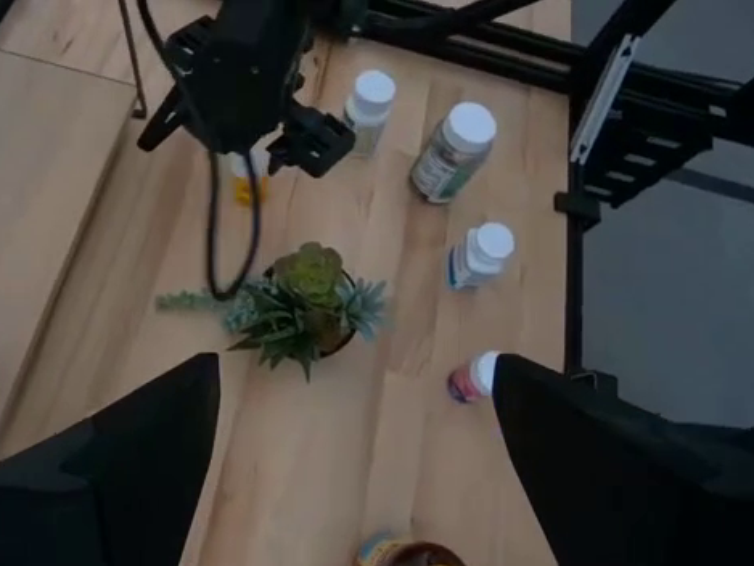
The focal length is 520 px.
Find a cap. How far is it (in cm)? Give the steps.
Location: (468, 131)
Endpoints: (447, 116), (492, 139)
Apparent size = √((492 - 447)² + (139 - 116)²) = 51 px
True size ≈ 5.0 cm
Distance = focal length · true size / apparent size = 520 · 5.0 / 51 = 51.0 cm
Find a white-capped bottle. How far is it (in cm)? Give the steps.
Location: (450, 159)
Endpoints: (424, 198), (485, 107)
Apparent size = √((485 - 424)² + (198 - 107)²) = 110 px
True size ≈ 11.8 cm
Distance = focal length · true size / apparent size = 520 · 11.8 / 110 = 55.8 cm
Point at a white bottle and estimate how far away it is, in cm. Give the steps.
Location: (368, 103)
Endpoints: (345, 106), (386, 119)
Apparent size = √((386 - 345)² + (119 - 106)²) = 43 px
True size ≈ 4.7 cm
Distance = focal length · true size / apparent size = 520 · 4.7 / 43 = 56.8 cm
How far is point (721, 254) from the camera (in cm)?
168.9
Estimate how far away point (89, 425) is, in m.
0.072
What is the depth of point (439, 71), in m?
0.698
